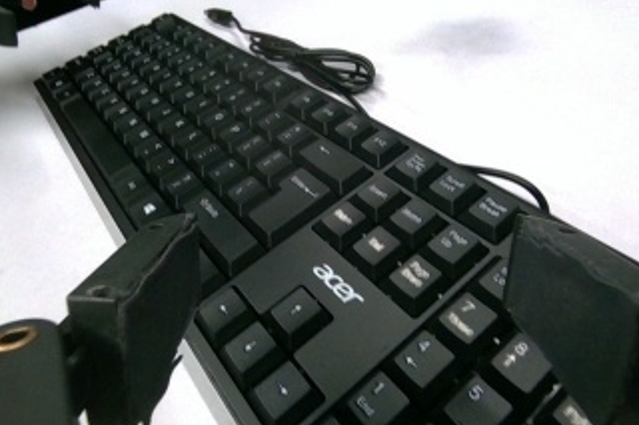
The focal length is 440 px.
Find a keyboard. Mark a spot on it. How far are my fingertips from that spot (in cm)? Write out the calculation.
Where the fingertips would meet: at (343, 239), depth ≈ 11.2 cm
Keyboard: at (360, 348), depth ≈ 13.8 cm
Ahead = object depth - fingertip depth = 13.8 - 11.2 = 2.6 cm
Right of the fingertips ≈ 0.8 cm
Down from the fingertips ≈ 3.7 cm
Distance = √(ahead² + right² + down²) = √(2.6² + 0.8² + 3.7²) = 4.6 cm
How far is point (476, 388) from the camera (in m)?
0.121
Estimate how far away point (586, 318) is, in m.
0.070
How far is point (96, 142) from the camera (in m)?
0.254
